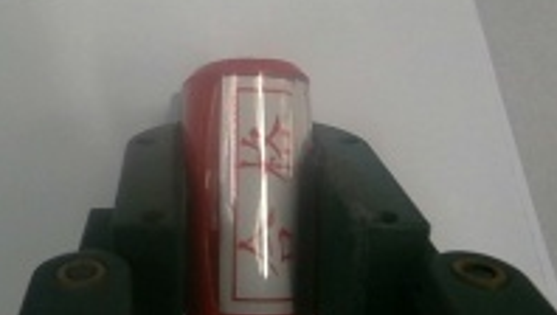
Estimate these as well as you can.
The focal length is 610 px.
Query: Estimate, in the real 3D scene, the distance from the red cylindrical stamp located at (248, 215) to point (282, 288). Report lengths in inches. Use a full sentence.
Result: The real-world distance between the red cylindrical stamp located at (248, 215) and point (282, 288) is approximately 0.5 in.
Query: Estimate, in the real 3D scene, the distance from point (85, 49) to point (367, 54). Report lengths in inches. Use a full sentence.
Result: The real-world distance between point (85, 49) and point (367, 54) is approximately 2.5 in.
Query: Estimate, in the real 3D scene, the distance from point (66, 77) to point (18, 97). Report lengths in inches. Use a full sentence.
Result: The real-world distance between point (66, 77) and point (18, 97) is approximately 0.4 in.
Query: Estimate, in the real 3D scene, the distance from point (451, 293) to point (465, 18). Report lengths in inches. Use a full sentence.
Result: The real-world distance between point (451, 293) and point (465, 18) is approximately 3.7 in.
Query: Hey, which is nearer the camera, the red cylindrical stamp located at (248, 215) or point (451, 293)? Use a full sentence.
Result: In this photo, of the red cylindrical stamp located at (248, 215) and point (451, 293), the one closer to the camera is point (451, 293).
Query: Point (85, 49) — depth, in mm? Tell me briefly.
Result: From the lens, point (85, 49) is about 129 mm away.
